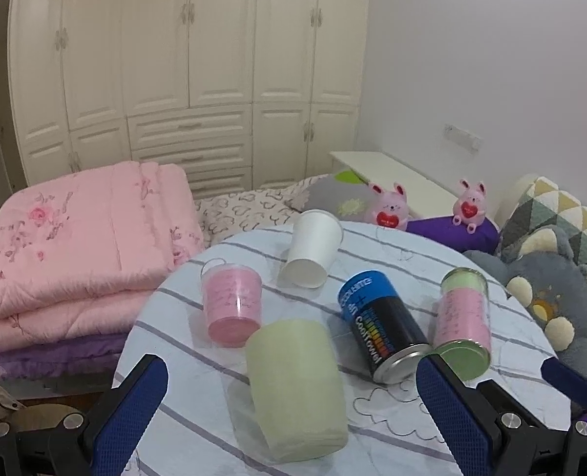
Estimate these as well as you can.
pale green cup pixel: [293, 396]
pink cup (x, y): [231, 302]
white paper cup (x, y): [312, 249]
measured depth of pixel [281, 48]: 161.9 cm
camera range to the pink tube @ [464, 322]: 25.8 cm
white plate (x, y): no white plate visible
